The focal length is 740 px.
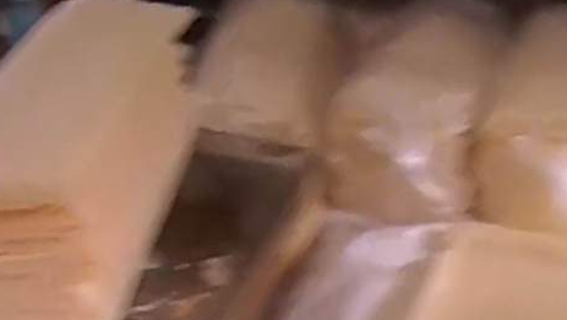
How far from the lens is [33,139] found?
1.373 feet

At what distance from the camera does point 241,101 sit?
67.1 cm

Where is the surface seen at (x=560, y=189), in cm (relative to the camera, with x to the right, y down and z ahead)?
(23.1, 2.5, 61.6)

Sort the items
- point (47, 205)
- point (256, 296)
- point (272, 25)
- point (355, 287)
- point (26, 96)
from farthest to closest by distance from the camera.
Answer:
1. point (272, 25)
2. point (355, 287)
3. point (256, 296)
4. point (26, 96)
5. point (47, 205)

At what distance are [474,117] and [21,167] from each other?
380mm

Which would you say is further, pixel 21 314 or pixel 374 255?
pixel 374 255

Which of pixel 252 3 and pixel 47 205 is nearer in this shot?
pixel 47 205

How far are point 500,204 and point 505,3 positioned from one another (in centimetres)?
82.2

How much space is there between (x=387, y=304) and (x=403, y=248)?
0.239 ft

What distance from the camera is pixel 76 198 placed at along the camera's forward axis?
41.9 cm

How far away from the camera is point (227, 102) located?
64.9 centimetres

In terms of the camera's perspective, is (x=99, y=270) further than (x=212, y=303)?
No

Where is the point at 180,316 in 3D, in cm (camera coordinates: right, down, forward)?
(-6.5, 9.9, 46.4)

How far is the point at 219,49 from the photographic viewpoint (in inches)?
29.60

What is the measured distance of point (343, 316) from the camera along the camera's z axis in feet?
1.827

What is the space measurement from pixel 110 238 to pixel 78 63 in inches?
4.96

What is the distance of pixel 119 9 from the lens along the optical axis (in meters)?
0.511

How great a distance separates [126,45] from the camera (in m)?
0.486

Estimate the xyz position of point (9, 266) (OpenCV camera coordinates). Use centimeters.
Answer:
(-15.8, 6.1, 42.3)

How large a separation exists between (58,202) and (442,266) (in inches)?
12.44

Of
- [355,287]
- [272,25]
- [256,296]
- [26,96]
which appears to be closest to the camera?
[26,96]

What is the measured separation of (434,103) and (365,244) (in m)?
0.138

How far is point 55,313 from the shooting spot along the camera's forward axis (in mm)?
419
